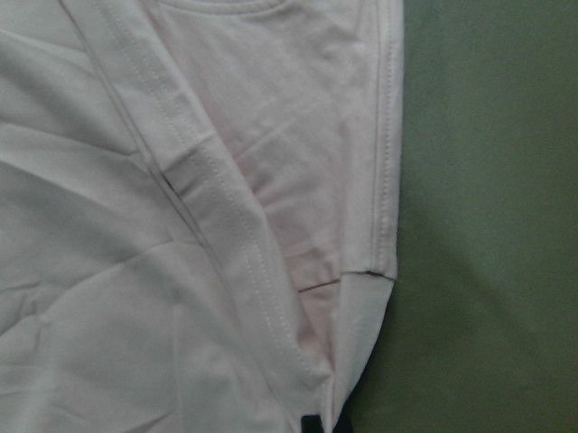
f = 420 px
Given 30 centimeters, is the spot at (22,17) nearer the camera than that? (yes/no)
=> yes
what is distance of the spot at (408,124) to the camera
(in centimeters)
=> It's roughly 17.3 centimeters from the lens.
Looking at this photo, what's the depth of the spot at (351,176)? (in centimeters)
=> Roughly 17.3 centimeters from the viewpoint.
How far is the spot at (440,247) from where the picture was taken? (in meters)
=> 0.171 meters or so.
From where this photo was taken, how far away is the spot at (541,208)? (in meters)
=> Roughly 0.169 meters.
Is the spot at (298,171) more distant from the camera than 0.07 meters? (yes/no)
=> yes
